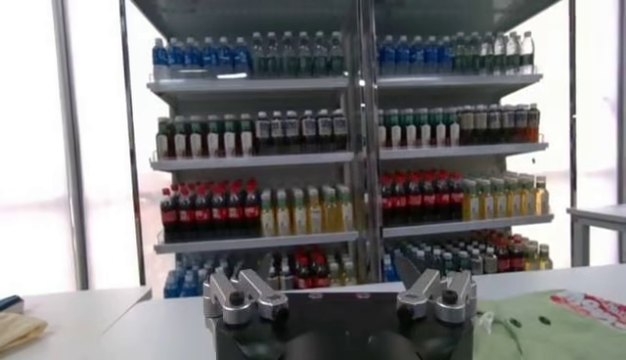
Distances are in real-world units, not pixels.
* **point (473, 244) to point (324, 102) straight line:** 3.4 feet.
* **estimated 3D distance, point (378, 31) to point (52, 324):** 5.7 feet.
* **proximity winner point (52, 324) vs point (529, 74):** Point (52, 324).
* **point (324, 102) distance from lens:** 5.3 feet.
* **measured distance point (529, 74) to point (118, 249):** 7.9 feet.
